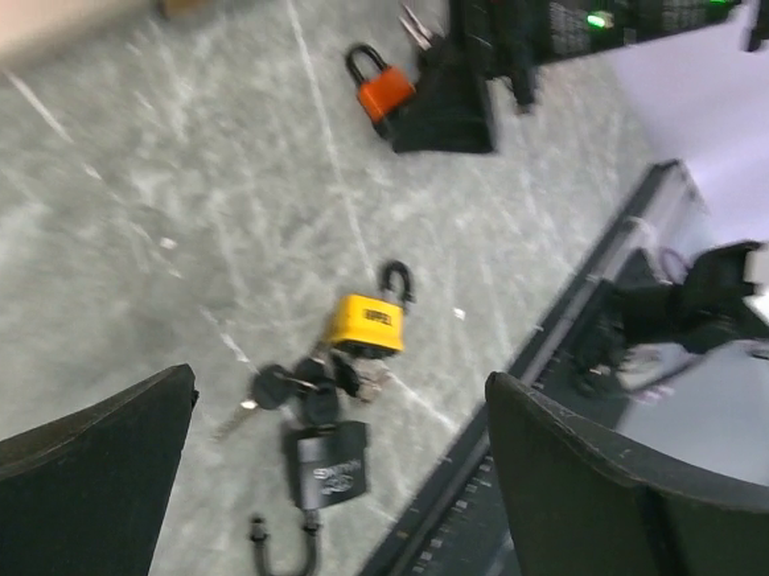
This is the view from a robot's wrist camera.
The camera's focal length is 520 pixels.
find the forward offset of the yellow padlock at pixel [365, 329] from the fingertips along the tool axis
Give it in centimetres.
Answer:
14.0 centimetres.
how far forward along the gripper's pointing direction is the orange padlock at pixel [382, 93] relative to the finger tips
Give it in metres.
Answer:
Close to 0.306 metres.
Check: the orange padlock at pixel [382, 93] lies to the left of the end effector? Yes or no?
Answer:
No.
